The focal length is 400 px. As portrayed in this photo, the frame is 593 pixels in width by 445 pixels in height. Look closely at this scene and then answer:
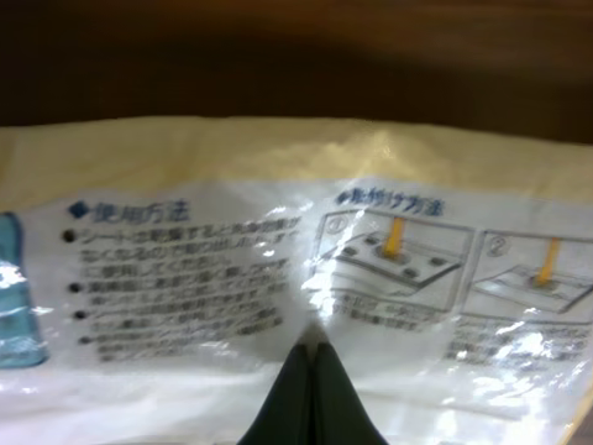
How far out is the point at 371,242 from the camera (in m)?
0.087

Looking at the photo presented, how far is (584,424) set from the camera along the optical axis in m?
0.148

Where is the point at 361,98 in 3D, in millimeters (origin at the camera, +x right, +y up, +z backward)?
(15, 28, -89)

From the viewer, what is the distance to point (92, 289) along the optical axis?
8.8 centimetres

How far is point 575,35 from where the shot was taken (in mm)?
84

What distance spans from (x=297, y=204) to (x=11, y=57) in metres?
0.065

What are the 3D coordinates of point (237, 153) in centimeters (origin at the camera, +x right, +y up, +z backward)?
(-1.2, 1.4, -8.1)

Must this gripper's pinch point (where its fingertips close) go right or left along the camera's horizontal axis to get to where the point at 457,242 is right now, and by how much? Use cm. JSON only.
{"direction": "right", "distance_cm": 3.2}

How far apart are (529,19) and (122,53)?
8.5 cm

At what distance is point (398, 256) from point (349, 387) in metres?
0.030

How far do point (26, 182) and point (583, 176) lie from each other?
4.57 inches

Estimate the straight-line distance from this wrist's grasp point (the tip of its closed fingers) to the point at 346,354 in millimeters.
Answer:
10

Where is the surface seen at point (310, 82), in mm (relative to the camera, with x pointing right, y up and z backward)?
(3, 30, -87)

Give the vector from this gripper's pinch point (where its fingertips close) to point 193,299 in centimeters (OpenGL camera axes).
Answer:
(-2.7, 1.7, 0.4)

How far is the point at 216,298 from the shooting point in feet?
0.301

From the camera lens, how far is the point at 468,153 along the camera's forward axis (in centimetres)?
8.2

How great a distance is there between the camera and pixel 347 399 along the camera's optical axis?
69 millimetres

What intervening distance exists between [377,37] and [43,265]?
0.084m

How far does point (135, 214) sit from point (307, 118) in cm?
4.2

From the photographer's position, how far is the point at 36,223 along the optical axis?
0.269 feet

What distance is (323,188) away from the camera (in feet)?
0.267
